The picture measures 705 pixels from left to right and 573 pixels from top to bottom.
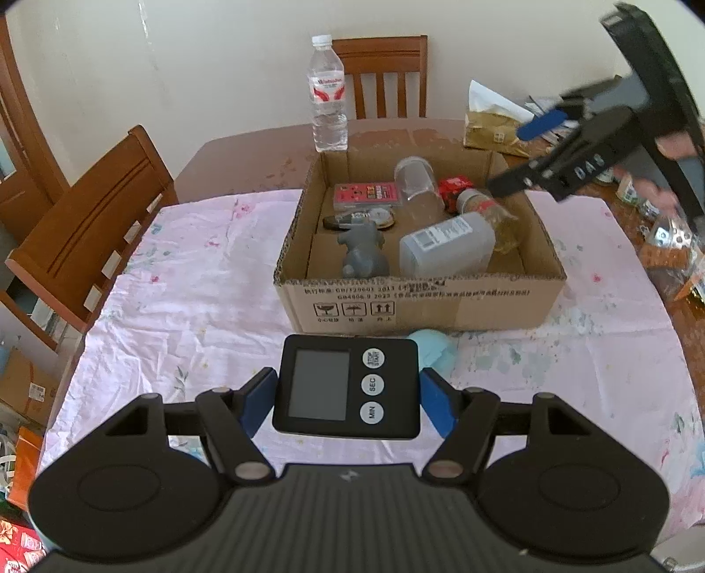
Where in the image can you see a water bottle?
(328, 95)

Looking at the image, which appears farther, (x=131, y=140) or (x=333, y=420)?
(x=131, y=140)

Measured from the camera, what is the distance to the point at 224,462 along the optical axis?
62 mm

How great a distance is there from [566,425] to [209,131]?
159.0 cm

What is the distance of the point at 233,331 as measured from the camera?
1.060 ft

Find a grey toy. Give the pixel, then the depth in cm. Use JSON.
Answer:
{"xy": [364, 251], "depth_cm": 28.9}

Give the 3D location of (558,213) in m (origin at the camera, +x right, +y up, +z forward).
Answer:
(0.313, 0.124, 0.406)

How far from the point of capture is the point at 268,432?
0.26 m

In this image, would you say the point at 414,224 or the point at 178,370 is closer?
the point at 178,370

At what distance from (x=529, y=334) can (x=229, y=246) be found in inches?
14.63

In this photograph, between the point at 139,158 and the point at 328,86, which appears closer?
the point at 328,86

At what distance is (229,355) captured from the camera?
12.12 inches

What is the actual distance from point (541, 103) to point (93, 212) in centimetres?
152.3

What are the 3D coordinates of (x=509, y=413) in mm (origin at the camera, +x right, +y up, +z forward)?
(49, -36, 87)

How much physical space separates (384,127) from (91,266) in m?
0.62

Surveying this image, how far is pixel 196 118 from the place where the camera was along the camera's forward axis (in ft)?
3.96

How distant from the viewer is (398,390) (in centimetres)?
14.3

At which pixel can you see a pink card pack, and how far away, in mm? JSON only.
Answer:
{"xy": [368, 196], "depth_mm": 414}

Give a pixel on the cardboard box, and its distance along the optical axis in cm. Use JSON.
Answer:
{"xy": [423, 300], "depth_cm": 26.4}

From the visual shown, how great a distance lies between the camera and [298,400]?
14.2 centimetres

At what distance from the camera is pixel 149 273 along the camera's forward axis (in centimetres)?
39.5

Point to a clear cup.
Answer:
[417, 183]

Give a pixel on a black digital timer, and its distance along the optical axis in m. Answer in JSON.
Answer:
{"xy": [346, 388], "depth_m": 0.145}
